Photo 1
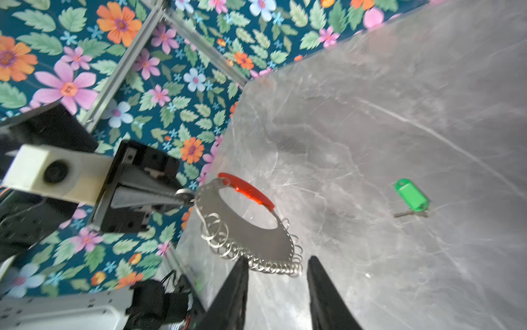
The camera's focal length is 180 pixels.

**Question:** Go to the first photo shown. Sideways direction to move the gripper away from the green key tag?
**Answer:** left

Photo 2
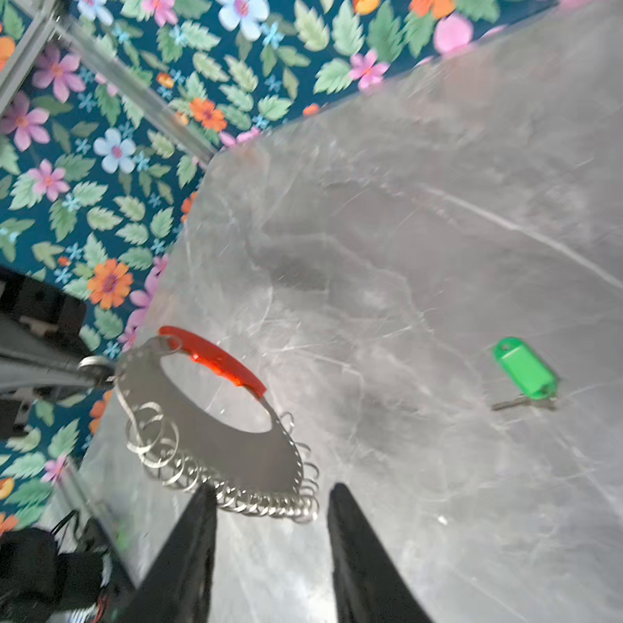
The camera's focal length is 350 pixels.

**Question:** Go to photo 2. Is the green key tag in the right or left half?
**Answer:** right

